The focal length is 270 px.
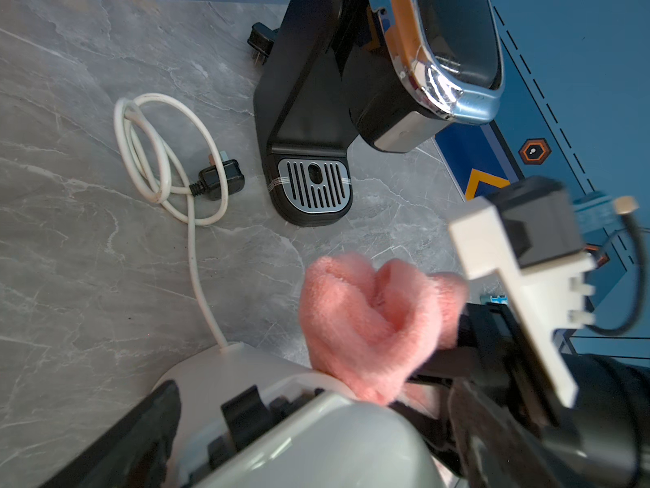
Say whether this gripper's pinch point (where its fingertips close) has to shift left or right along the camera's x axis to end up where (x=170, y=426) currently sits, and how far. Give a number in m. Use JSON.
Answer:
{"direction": "left", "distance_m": 0.046}

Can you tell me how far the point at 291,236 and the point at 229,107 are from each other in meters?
0.18

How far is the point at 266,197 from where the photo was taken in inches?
13.43

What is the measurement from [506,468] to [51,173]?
366 millimetres

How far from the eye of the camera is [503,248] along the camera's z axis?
0.13 metres

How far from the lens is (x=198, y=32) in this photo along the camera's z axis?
0.35 m

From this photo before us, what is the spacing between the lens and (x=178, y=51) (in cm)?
33.4

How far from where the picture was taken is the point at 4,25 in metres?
0.25

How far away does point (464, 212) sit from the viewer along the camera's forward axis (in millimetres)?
135

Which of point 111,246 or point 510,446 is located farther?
point 111,246

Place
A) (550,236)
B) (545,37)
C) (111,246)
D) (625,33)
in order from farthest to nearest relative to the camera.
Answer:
(545,37), (625,33), (111,246), (550,236)

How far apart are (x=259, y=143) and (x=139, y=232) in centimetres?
16.9

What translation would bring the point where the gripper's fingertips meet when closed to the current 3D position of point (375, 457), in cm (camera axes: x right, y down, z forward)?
(1.8, 1.1, -1.3)

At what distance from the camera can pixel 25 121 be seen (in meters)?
0.24

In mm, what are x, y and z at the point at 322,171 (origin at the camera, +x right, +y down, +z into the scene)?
(-4, -90, 362)

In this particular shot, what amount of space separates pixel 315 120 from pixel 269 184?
3.53 inches

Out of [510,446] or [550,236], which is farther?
[550,236]

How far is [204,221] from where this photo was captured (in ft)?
0.95

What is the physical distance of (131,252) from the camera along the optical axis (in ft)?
0.85

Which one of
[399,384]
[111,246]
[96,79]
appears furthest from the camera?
[96,79]

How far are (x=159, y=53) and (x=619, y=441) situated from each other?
48.8cm

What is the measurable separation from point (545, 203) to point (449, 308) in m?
0.07

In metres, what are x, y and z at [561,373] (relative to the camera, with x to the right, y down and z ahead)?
(0.108, 0.055, 0.129)

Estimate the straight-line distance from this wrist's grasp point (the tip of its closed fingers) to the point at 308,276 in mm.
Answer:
73

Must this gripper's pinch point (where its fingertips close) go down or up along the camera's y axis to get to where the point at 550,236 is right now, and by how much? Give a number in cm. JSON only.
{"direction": "up", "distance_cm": 5.2}

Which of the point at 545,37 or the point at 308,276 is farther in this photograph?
the point at 545,37

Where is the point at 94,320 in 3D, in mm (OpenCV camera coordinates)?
(-202, 62, 234)
